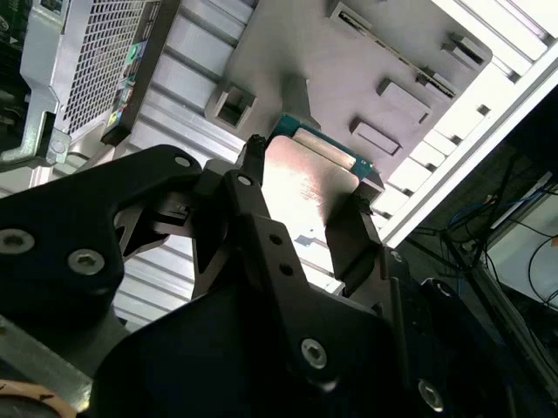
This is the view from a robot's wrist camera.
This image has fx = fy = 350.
**Question:** Find the distance between the cpu at (305, 178) and the camera. Measure in cm.
**Answer:** 14.9 centimetres

**Question:** Estimate how far the cpu at (305, 178) lies from the spot at pixel (75, 244) in the physical scene. Measure in cm.
**Answer:** 10.0 centimetres

**Question:** How far away from the viewer does the spot at pixel (451, 31) sit, in cm?
**Answer:** 32.0 centimetres

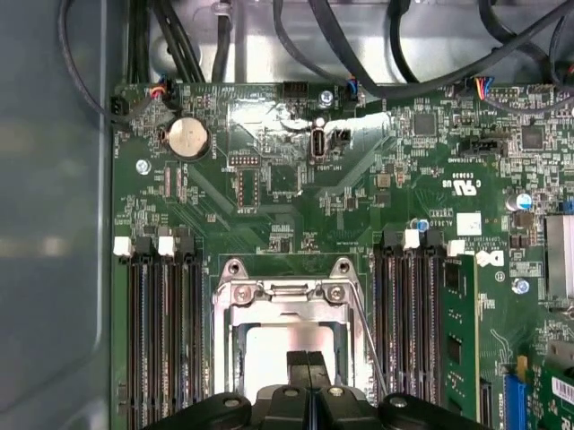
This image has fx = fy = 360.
**Question:** Find the distance between the socket at (284, 293) and the camera. Measure in cm.
**Answer:** 17.6 centimetres

**Question:** Estimate how far the cpu at (265, 358) lies from the socket at (284, 293) in the physical scene. Measure in cm.
**Answer:** 3.3 centimetres

**Question:** How far away from the viewer does the motherboard at (296, 188) sit, in cm?
**Answer:** 18.3 centimetres

